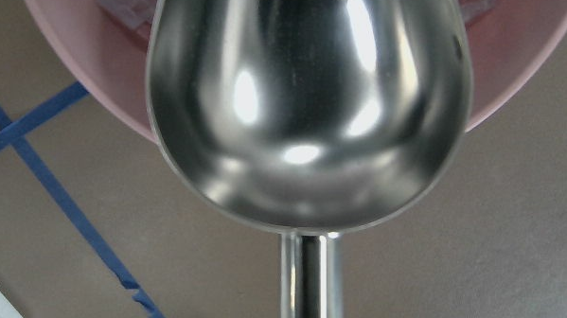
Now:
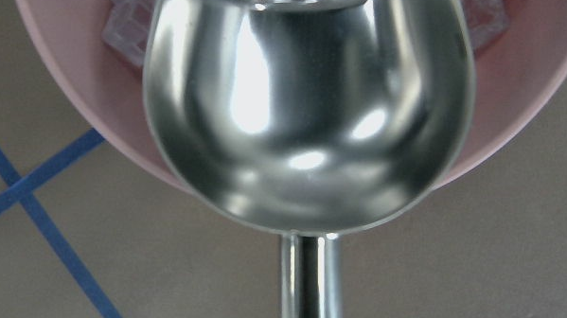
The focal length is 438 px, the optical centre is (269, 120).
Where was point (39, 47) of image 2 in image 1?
[36, 17]
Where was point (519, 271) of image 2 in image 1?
[473, 223]
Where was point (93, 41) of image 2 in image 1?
[86, 4]
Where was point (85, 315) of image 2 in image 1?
[78, 248]
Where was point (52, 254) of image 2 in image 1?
[45, 193]
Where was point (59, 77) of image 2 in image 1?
[57, 47]
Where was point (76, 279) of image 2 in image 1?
[69, 217]
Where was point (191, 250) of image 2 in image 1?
[178, 195]
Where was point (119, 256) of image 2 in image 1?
[110, 197]
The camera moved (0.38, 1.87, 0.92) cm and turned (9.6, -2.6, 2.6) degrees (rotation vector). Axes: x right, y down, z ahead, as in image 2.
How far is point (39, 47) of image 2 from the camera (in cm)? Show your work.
Match in image 1: (36, 17)
Lens distortion: small
Without the rotation = (36, 17) rotated by (-9.6, 2.6, -2.6) degrees = (63, 103)
Shift in y = 103 - 47 = 56 px
Pixels from centre = 103 - 120 = -17 px
Depth = (focal length × move down - pixels from centre × move ahead) / shift = (438 × 1.87 - (-17) × 0.92) / 56 = (819.06 - (-15.64)) / 56 = 834.7 / 56 = 14.9 cm
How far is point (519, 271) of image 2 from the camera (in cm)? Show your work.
Match in image 1: (473, 223)
Lens distortion: small
Without the rotation = (473, 223) rotated by (-9.6, 2.6, -2.6) degrees = (517, 297)
Shift in y = 297 - 271 = 26 px
Pixels from centre = 297 - 120 = 177 px
Depth = (focal length × move down - pixels from centre × move ahead) / shift = (438 × 1.87 - 177 × 0.92) / 26 = (819.06 - 162.84) / 26 = 656.22 / 26 = 25.2 cm
